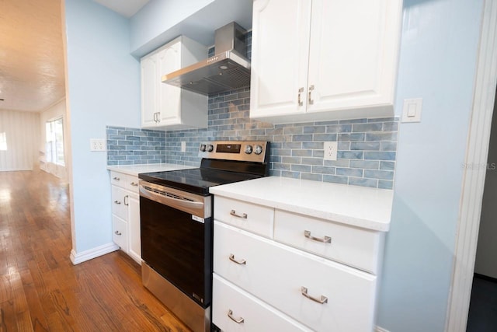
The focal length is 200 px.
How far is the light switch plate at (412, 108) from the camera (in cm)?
104.1
